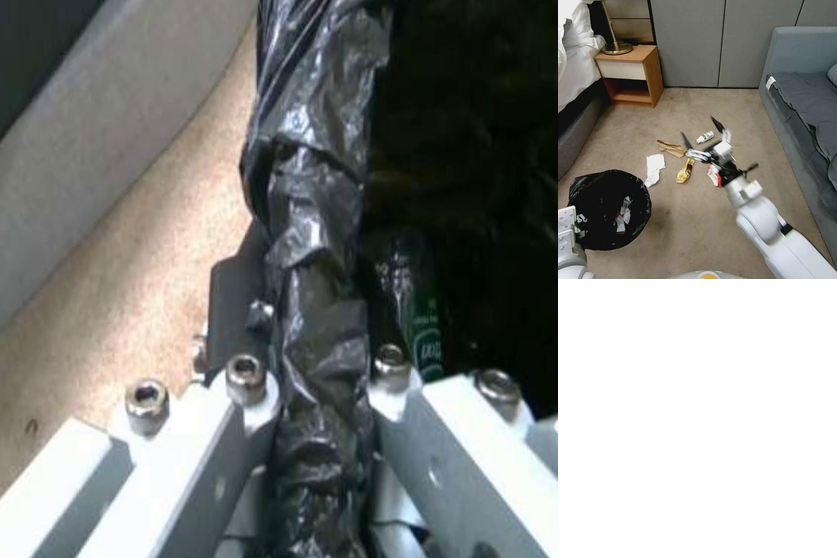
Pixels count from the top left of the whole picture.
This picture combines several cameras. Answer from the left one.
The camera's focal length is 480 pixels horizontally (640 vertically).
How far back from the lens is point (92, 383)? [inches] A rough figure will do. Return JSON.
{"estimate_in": 22}
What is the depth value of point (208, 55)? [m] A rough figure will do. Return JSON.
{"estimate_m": 0.69}
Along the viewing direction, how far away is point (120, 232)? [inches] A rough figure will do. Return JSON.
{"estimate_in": 26}
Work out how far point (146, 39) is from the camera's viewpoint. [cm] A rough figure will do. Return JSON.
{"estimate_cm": 60}
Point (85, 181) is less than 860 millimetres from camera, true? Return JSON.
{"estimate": true}
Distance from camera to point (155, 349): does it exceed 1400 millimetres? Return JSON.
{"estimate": false}
